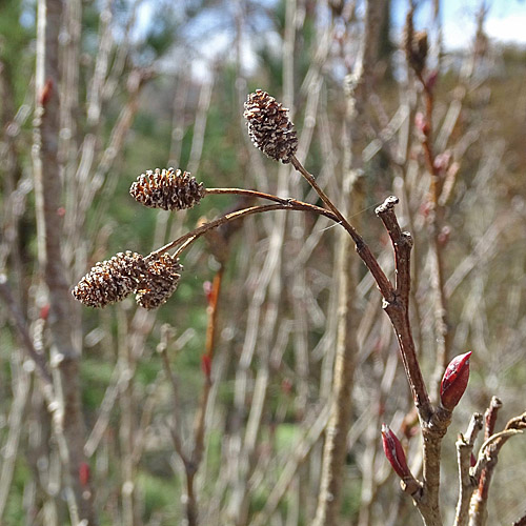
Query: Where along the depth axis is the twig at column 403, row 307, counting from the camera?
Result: About 19.3cm.
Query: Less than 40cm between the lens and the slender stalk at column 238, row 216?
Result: Yes.
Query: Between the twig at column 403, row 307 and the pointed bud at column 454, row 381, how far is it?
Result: About 1.8cm.
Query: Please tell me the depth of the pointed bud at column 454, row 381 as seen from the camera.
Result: About 19.3cm.
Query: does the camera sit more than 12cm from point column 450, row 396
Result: Yes.
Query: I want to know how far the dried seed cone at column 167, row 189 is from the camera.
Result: About 19.2cm.
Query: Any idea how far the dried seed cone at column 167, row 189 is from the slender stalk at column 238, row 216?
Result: About 1.6cm.
